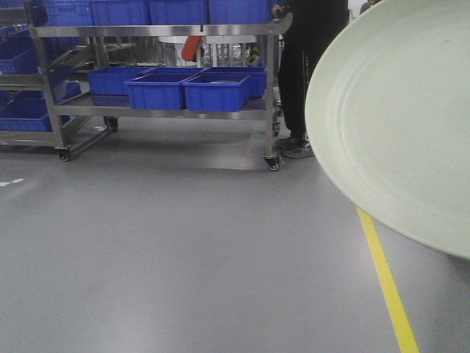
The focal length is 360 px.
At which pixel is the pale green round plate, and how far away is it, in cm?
(388, 101), 27.0 cm
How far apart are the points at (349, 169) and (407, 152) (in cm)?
3.9
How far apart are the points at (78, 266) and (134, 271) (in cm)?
25.1
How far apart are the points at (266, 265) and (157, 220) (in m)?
0.654
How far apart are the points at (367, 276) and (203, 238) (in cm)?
72.8
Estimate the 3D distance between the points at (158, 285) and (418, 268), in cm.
102.0
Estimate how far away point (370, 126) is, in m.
0.265
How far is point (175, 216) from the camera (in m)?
1.873
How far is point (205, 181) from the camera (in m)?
2.218
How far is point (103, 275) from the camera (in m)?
1.460
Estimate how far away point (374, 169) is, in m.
0.248
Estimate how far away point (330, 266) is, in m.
1.468
